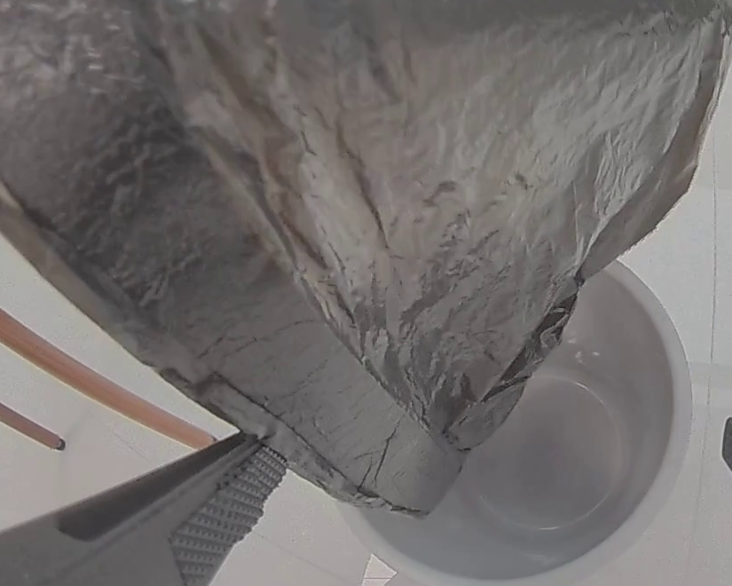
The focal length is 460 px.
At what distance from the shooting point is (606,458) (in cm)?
42.1

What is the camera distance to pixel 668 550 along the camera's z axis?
0.352m

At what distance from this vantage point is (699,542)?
1.112ft

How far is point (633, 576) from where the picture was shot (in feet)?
1.174

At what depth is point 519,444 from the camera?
1.537ft

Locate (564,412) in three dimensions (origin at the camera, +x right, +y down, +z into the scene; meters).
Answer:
(0.205, 0.135, 0.464)

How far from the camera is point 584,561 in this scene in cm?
20.1

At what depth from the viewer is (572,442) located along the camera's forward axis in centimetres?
44.6

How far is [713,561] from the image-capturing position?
324mm

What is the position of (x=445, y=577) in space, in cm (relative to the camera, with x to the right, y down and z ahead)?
(3.3, 14.9, 22.5)

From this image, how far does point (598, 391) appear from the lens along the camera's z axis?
0.453 meters
